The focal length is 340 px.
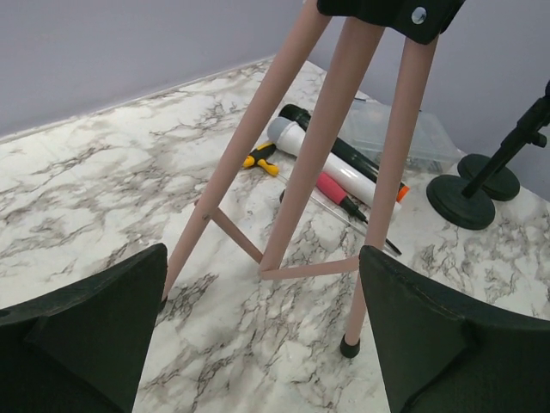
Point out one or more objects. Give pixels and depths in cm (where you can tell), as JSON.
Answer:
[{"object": "marble table", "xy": [102, 180], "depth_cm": 42.6}, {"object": "tripod legs", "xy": [326, 129]}]

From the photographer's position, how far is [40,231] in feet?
1.184

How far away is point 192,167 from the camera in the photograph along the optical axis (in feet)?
1.565

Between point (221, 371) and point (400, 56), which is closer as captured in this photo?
point (221, 371)

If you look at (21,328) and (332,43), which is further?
(332,43)

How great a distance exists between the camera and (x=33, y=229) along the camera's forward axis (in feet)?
1.184

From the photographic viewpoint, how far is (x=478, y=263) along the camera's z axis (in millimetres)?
472

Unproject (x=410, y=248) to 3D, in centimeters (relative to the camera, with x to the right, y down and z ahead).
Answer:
(18.3, 5.2, 46.4)

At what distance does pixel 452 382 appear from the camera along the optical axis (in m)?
0.072

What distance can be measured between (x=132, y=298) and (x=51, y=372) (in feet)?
0.132

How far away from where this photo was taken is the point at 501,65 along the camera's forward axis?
605 millimetres

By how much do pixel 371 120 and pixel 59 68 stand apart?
0.483 metres

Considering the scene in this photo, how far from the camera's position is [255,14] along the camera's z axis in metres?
0.673

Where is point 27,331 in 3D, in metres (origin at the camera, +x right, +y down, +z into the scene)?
(-0.050, 0.024, 0.066)

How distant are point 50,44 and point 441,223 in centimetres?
59.6

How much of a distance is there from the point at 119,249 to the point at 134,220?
4.4 centimetres

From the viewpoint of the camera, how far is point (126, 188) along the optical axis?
1.398ft

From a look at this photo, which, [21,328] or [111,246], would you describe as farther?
[111,246]
